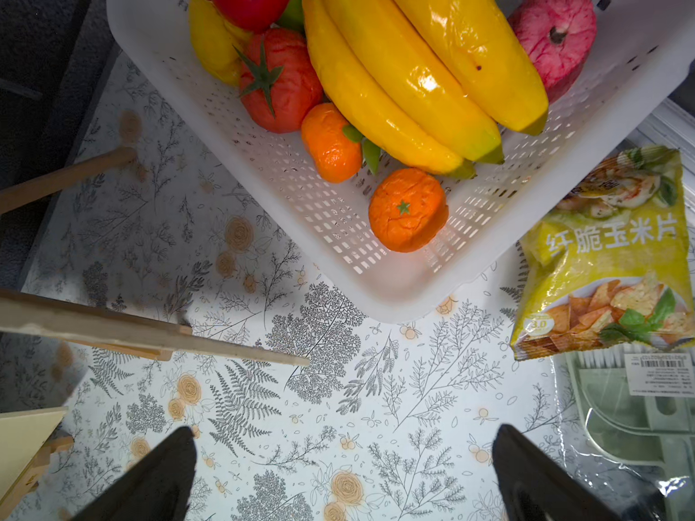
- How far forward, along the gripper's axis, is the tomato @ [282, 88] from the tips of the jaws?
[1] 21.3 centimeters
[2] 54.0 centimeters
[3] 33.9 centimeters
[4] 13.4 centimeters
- 1
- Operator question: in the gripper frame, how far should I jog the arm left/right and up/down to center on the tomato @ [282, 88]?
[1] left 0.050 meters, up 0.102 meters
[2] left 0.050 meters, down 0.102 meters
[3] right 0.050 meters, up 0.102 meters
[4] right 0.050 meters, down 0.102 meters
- 1
